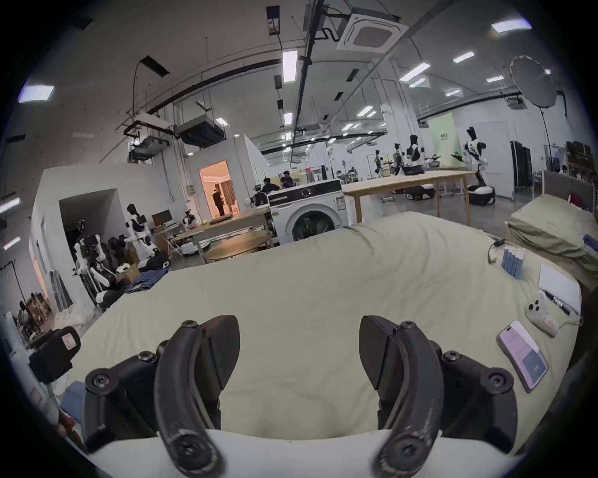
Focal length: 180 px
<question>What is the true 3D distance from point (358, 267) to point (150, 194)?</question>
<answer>6.19 metres</answer>
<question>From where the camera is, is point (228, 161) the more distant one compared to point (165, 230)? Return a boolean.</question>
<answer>true</answer>
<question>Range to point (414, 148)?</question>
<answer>3.11 metres</answer>
